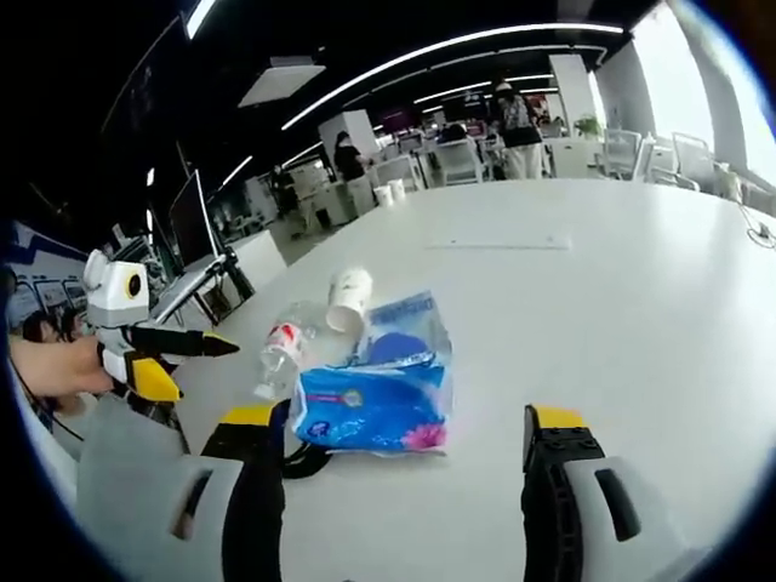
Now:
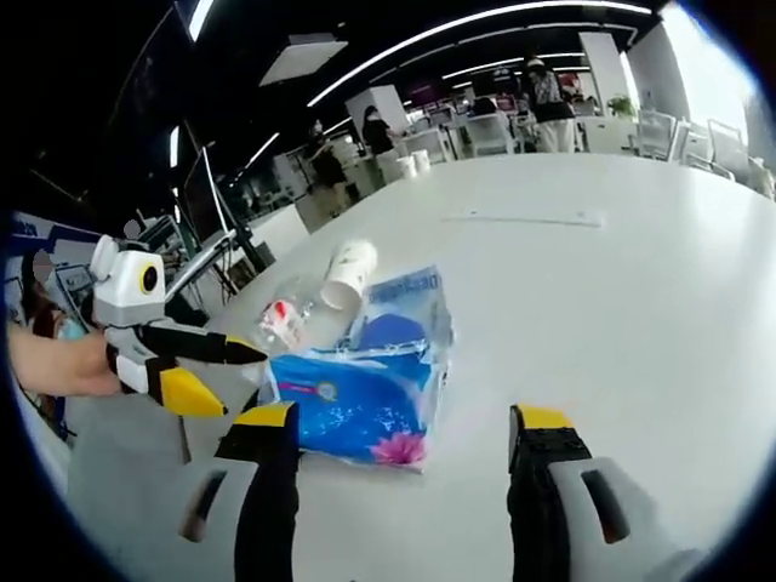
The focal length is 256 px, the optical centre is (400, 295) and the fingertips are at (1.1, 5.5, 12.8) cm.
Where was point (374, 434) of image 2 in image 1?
[401, 429]
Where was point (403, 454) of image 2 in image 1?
[428, 439]
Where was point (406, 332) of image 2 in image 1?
[410, 348]
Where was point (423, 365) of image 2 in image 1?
[437, 368]
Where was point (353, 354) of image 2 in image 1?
[366, 367]
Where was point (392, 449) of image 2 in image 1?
[418, 437]
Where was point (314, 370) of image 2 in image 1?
[341, 381]
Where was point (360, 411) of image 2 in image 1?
[386, 411]
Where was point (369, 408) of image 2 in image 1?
[393, 408]
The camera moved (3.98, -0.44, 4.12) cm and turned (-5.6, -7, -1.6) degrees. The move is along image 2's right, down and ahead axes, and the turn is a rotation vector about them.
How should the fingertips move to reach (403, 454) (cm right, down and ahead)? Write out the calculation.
Match in image 1: (428, 439)
Lens distortion: too large to triangulate
Estimated depth ≈ 13.9 cm
Right of the camera ≈ 0.2 cm
Down from the camera ≈ 10.0 cm
From the fingertips = (right, down, depth) − fingertips = (0.2, 10.0, 13.9) − (1.1, 5.5, 12.8) = (-0.9, 4.5, 1.1) cm
Between the fingers? no
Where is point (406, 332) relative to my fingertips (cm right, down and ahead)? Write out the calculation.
Match in image 1: (410, 348)
Lens distortion: small
With the camera's turn undone = (410, 348) rotated by (5.6, 7, 1.6) degrees = (440, 323)
Disparity in x = 440 − 406 = 34 px
Pixels from centre = 440 − 400 = 40 px
Depth = (focal length × move right − pixels from centre × move ahead) ÷ disparity = (256 × 3.98 − 40 × 4.12) ÷ 34 = (1018.88 − 164.8) ÷ 34 = 854.08 ÷ 34 = 25.1 cm
Right of the camera = (x − centre x) × depth ÷ focal length = (406 − 400) × 25.1 ÷ 256 = 0.6 cm
Down from the camera = (y − centre y) × depth ÷ focal length = (332 − 295) × 25.1 ÷ 256 = 3.6 cm
From the fingertips = (right, down, depth) − fingertips = (0.6, 3.6, 25.1) − (1.1, 5.5, 12.8) = (-0.5, -1.9, 12.3) cm
Between the fingers? no
